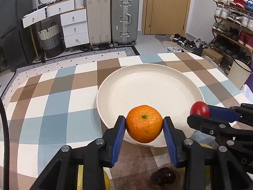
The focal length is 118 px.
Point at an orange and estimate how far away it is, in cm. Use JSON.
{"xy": [144, 126], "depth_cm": 10.7}
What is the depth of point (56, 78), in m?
0.256
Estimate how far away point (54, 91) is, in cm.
22.4
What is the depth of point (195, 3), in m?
1.690
